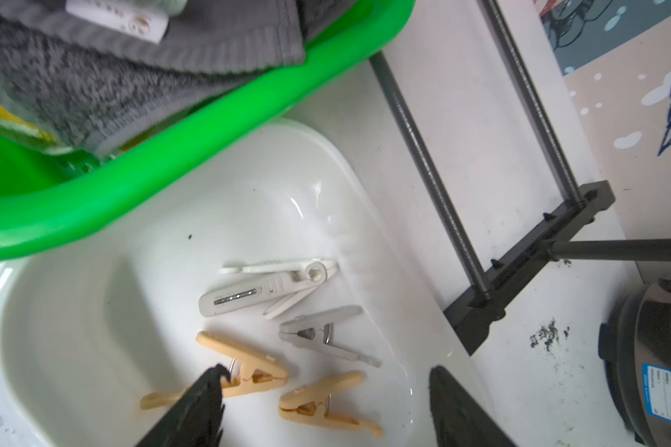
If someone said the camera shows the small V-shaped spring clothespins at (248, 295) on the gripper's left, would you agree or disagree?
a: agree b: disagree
a
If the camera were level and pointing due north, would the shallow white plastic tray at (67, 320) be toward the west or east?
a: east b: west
b
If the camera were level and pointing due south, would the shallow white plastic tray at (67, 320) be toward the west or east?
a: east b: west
a
